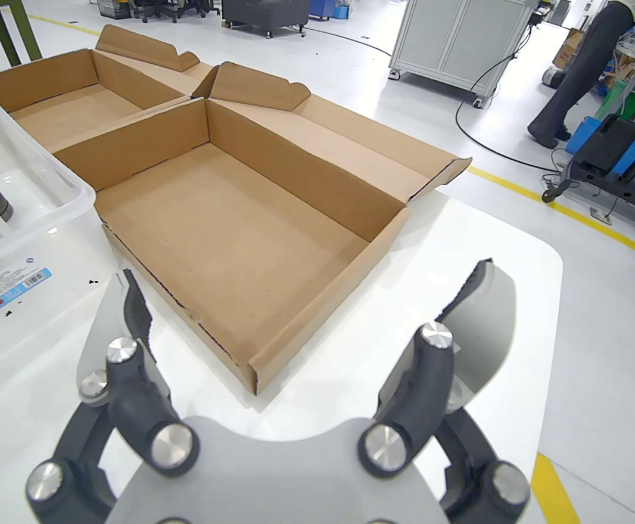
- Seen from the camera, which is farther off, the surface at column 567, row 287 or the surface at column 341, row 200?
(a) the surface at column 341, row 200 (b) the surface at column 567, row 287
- (b) the surface at column 567, row 287
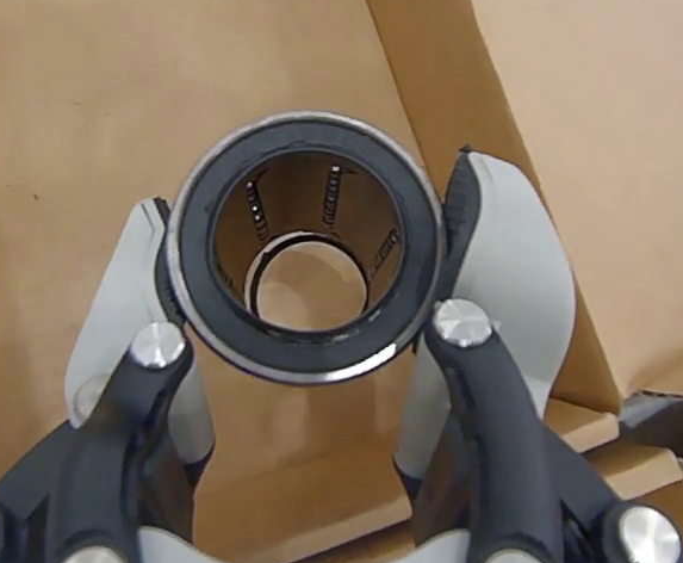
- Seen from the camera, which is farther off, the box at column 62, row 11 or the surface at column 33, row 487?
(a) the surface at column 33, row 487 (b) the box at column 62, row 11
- (b) the box at column 62, row 11
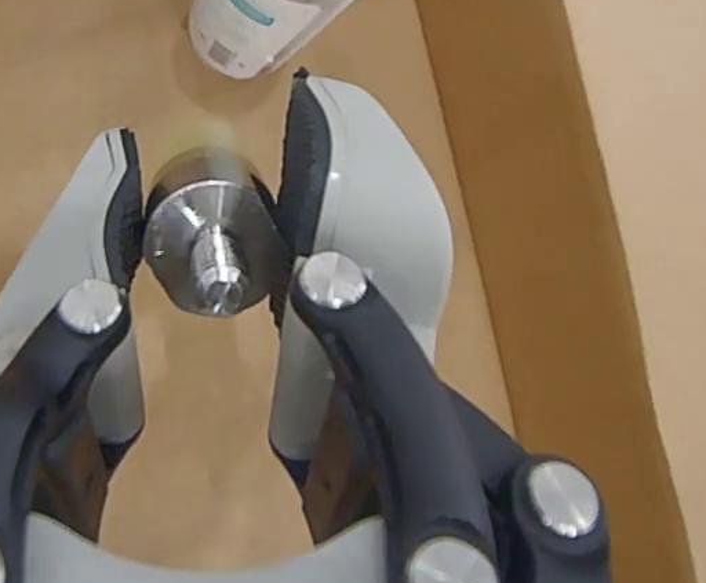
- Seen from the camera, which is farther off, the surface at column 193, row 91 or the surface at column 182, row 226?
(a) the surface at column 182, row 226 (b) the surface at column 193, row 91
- (b) the surface at column 193, row 91
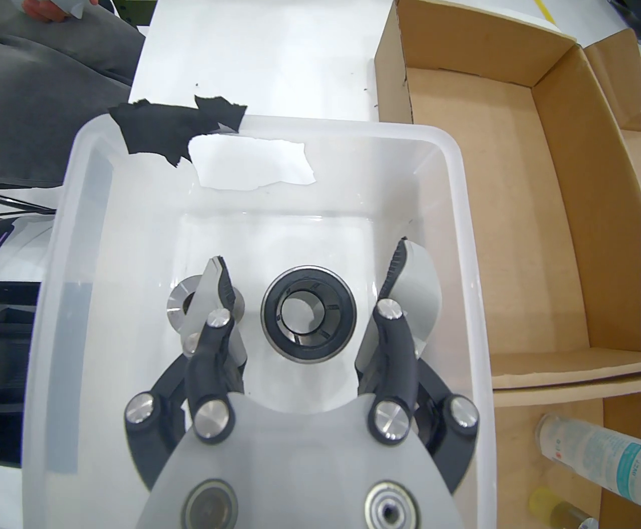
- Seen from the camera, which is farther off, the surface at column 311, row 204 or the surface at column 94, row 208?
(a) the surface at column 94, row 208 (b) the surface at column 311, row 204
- (b) the surface at column 311, row 204
